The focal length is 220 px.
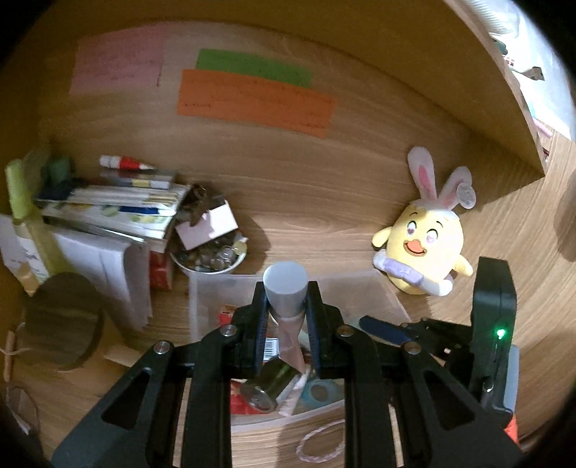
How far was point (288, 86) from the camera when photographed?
240 mm

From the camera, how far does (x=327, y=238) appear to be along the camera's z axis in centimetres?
42.3

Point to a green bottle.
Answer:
[18,194]

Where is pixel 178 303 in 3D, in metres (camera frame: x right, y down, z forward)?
(-0.148, 0.095, 0.262)

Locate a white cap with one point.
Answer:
[285,293]

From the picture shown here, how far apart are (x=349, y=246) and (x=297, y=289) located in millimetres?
367

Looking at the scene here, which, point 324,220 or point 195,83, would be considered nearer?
point 195,83

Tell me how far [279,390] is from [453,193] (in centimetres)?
43.1

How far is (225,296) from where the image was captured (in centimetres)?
24.7

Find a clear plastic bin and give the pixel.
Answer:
(202,292)

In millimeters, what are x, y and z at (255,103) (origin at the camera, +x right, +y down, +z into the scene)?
(-41, -165, 245)

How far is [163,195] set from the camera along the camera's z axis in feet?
0.680

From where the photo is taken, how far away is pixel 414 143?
0.334m

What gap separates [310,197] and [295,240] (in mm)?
89

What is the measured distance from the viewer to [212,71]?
0.670ft

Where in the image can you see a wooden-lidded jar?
(61, 320)

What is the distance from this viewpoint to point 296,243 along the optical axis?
0.410m

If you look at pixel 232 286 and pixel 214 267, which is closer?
pixel 232 286

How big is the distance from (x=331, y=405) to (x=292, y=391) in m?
0.062

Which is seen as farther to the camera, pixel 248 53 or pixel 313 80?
pixel 313 80

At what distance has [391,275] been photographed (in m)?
0.381
